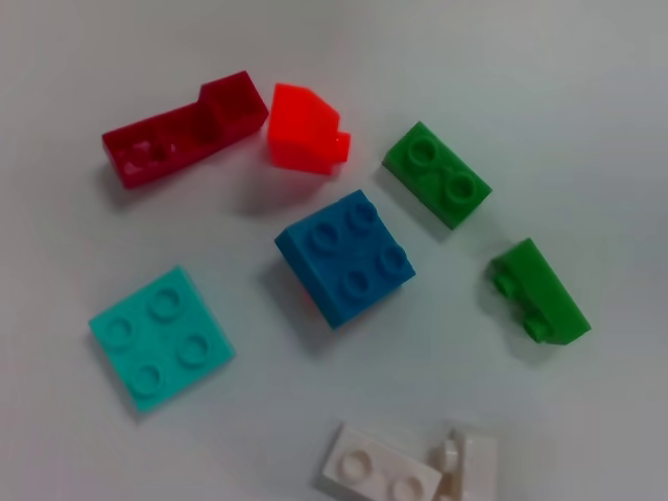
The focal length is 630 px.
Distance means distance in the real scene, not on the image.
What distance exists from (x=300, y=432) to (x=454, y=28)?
0.137m

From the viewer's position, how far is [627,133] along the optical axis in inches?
8.09

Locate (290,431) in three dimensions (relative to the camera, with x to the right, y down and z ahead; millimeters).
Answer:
(-11, 53, 192)

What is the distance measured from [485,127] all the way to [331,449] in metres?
0.112

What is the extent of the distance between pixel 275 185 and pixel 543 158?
86mm

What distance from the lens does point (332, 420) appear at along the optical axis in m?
0.193

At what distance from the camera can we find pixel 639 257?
0.659 feet

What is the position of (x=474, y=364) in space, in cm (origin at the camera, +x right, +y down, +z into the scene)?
(4.5, 3.4, 19.6)

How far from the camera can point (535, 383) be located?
0.642 feet

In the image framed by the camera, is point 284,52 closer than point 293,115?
No

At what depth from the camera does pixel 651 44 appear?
0.209 m

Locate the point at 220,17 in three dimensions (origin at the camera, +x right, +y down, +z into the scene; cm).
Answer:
(-3.4, -7.7, 20.7)

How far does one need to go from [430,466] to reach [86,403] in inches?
4.13

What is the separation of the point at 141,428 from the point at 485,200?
12.7 cm

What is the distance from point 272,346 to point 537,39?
0.130m

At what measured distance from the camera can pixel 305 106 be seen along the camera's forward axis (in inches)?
6.87

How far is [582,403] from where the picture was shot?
0.640ft

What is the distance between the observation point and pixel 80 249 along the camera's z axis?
0.647 ft

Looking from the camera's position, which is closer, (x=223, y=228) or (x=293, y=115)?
(x=293, y=115)

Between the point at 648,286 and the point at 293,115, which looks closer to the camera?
the point at 293,115

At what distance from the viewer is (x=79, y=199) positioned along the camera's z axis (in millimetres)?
199
